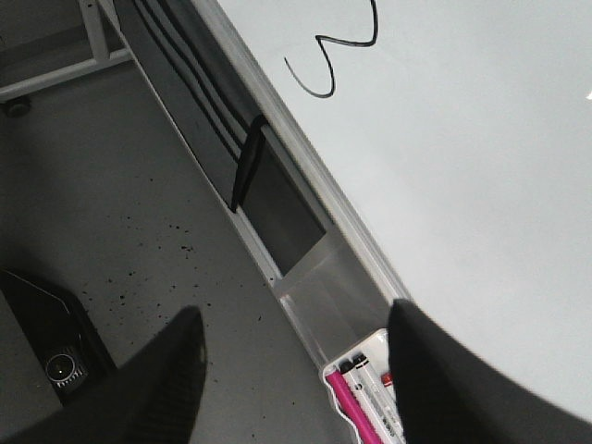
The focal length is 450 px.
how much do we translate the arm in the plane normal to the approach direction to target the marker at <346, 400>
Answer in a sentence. To aim the arm at the marker at <346, 400>, jog it 4.8 cm to the right and 25.2 cm down.
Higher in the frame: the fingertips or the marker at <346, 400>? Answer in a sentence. The fingertips are higher in the frame.
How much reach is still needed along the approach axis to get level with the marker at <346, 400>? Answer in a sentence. In the pointing direction, the distance still to close between the jaws and the marker at <346, 400> is 24.8 cm.
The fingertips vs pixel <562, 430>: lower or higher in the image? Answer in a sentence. The fingertips are higher in the image.
